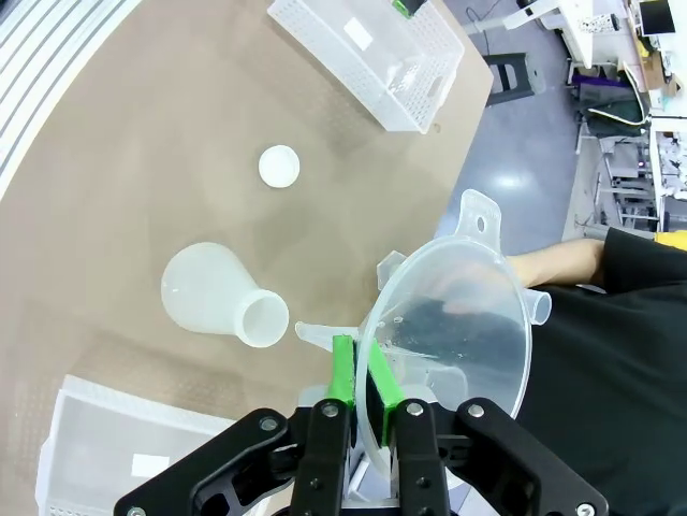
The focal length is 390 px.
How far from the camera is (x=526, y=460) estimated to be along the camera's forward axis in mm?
81

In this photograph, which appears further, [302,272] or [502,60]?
[502,60]

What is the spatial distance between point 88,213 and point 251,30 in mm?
299

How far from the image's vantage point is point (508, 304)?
0.17m

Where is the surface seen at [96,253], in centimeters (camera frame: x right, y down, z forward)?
(-26.5, -1.3, 35.5)

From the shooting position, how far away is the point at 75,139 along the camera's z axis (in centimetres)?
32.3

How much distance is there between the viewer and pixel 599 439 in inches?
15.48

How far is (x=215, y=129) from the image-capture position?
42.2 centimetres

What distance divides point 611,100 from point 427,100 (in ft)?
10.89

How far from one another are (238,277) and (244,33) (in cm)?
31.4

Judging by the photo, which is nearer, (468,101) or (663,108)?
(468,101)

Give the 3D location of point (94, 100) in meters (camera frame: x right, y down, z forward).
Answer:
(-0.267, -0.175, 0.329)

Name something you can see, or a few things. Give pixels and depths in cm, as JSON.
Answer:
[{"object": "funnel", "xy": [462, 312], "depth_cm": 18.7}, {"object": "cap", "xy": [280, 166], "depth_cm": 47.8}, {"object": "flask", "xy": [220, 296], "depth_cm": 32.7}]

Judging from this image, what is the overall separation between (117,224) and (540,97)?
3323mm

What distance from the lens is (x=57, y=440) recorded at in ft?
1.08

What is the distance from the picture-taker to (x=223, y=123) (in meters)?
0.43

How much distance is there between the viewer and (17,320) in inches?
11.87

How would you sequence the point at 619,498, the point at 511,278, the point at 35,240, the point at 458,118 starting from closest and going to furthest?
1. the point at 511,278
2. the point at 35,240
3. the point at 619,498
4. the point at 458,118
